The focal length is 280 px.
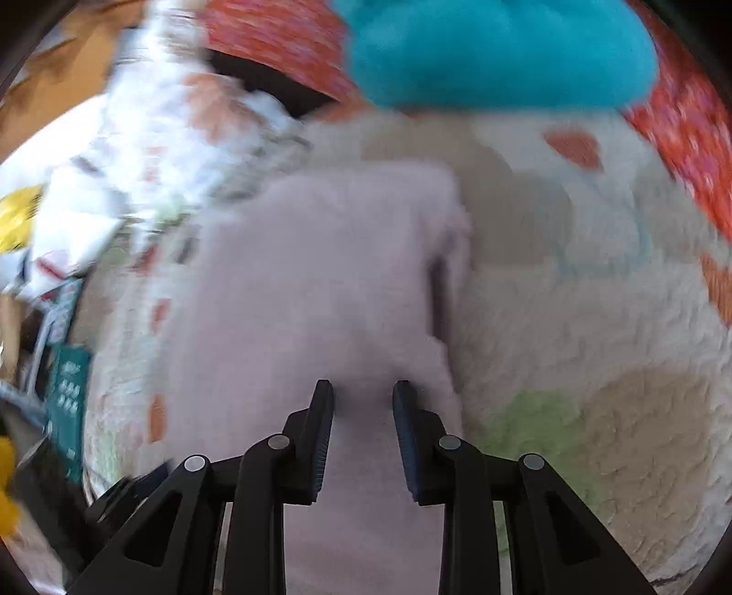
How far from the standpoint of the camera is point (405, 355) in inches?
4.52

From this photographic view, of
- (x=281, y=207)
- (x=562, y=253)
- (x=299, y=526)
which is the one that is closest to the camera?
(x=299, y=526)

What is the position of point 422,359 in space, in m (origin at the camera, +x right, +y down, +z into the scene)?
(0.025, 0.019, 0.113)

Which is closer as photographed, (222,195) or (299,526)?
(299,526)

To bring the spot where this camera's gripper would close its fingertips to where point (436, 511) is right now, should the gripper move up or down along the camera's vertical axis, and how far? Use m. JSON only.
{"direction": "down", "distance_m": 0.045}

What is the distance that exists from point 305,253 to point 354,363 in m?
0.076

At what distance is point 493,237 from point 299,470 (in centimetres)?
17.2

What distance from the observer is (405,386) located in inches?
4.03

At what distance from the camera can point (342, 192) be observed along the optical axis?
17.6 cm

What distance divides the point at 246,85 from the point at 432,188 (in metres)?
0.430

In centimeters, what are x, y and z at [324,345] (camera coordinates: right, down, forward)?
(-1.8, 1.5, 12.9)

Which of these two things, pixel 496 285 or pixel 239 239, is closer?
pixel 496 285

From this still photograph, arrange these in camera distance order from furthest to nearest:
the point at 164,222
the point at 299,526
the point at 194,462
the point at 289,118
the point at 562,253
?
the point at 164,222, the point at 289,118, the point at 562,253, the point at 299,526, the point at 194,462

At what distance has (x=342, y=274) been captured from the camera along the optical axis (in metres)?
0.140

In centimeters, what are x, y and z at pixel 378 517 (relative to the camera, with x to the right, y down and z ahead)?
(0.7, 8.7, 9.7)

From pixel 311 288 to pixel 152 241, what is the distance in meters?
0.556

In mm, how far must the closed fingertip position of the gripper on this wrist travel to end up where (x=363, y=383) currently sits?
14

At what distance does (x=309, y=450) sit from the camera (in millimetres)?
71

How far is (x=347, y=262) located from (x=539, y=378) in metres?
0.118

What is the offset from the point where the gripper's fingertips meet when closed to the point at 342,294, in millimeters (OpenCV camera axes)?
(-10, -46, 6)

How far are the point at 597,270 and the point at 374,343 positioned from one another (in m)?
0.145

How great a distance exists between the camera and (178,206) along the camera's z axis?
0.414m

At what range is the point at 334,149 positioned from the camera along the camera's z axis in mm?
281

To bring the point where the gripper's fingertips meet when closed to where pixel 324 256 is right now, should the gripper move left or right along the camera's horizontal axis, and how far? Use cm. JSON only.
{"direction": "left", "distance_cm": 2.2}

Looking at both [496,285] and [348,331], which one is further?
[496,285]

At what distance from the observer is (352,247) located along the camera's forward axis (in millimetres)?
147

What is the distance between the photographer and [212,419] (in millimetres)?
152
